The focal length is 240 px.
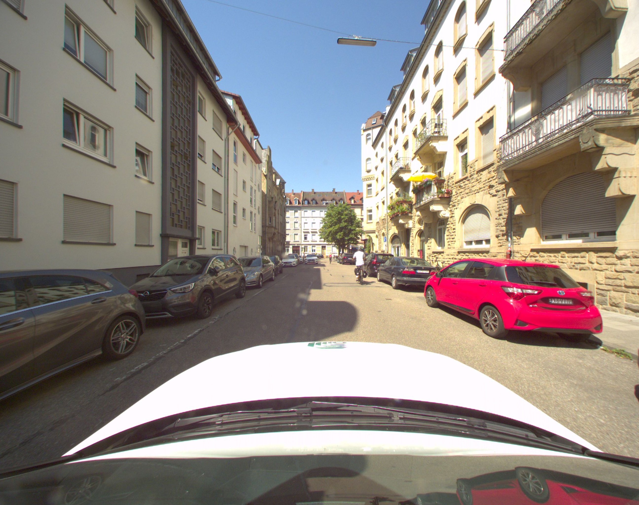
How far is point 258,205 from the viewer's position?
29.3 metres

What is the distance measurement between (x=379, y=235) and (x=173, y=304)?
26.9m

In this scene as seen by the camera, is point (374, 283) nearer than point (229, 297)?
No

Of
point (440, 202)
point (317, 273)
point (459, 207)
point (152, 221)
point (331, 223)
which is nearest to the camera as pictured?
point (152, 221)

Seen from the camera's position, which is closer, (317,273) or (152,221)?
(152,221)

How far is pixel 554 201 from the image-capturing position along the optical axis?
7.78m

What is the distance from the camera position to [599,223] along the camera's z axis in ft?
21.5

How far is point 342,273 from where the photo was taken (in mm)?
17644

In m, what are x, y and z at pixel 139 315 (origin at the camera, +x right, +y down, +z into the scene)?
(-3.11, 1.07, 4.04)

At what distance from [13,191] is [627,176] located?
1484 cm

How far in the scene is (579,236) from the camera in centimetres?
711

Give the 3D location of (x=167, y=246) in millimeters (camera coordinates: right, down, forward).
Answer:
(-7525, -232, 11489)

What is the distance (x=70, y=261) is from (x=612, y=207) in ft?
49.5

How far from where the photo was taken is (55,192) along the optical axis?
6798 millimetres

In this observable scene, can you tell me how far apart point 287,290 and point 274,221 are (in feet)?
95.1

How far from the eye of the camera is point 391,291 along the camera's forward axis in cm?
956

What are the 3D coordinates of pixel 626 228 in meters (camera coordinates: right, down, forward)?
(7.35, -0.54, 5.81)

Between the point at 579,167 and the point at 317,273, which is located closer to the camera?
the point at 579,167

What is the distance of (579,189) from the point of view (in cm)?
703

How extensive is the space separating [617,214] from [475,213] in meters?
5.93

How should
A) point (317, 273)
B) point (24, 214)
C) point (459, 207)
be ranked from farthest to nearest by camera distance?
point (317, 273) → point (459, 207) → point (24, 214)

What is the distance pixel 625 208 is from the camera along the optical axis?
19.1 feet

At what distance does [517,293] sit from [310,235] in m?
68.1
